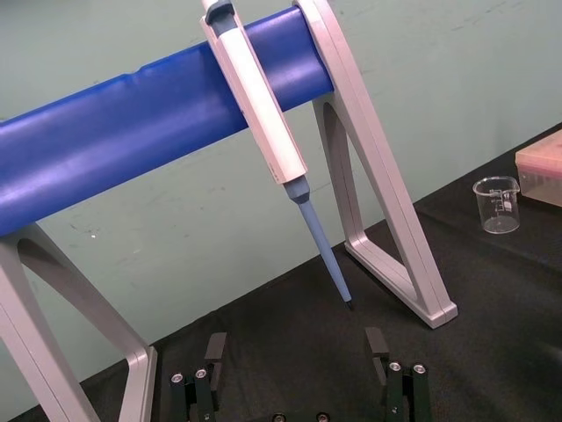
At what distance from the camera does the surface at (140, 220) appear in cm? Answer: 62.6 centimeters.
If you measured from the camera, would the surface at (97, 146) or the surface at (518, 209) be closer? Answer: The surface at (97, 146).
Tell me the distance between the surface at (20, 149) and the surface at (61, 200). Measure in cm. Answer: 4.3 centimeters.
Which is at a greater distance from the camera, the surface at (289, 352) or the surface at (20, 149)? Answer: The surface at (289, 352).
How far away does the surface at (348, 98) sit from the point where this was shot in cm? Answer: 25.1 centimeters.
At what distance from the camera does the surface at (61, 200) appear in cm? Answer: 24.3 centimeters.
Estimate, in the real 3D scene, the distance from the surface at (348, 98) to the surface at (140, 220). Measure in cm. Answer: 49.4 centimeters.
